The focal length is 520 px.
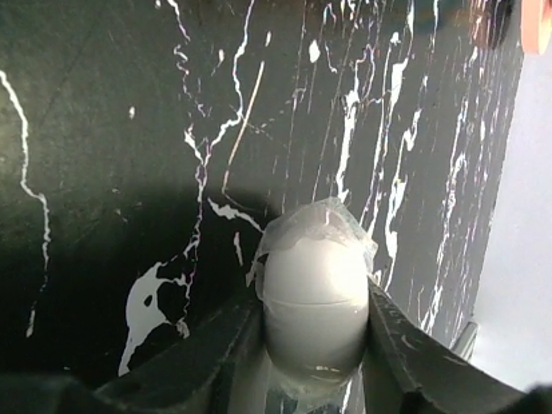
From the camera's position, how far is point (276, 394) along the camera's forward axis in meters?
0.186

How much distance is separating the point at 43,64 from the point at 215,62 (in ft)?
0.144

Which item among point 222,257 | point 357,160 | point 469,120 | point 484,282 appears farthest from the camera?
point 484,282

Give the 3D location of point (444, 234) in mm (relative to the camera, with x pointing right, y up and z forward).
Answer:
(129, -21, 389)

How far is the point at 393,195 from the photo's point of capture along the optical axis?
0.849ft

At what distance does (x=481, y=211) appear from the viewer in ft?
1.751

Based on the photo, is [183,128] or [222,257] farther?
[222,257]

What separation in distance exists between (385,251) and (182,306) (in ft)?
0.517

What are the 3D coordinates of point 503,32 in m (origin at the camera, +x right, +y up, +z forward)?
(0.193, 0.148, 0.430)

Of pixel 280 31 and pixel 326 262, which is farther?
pixel 280 31

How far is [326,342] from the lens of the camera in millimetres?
110

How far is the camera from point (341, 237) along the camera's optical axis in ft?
0.391

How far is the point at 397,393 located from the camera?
0.069 m

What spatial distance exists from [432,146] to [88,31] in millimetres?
246

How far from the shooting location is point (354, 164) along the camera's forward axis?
0.680 ft

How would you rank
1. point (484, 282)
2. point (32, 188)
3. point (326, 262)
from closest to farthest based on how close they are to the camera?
1. point (32, 188)
2. point (326, 262)
3. point (484, 282)

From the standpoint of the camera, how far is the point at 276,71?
0.476 ft

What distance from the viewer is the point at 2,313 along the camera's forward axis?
0.089 metres

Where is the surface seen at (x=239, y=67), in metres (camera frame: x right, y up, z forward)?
(-0.009, 0.034, 0.131)

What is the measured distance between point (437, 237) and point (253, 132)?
260 mm

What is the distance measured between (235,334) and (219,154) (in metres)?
0.049

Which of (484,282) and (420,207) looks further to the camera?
(484,282)
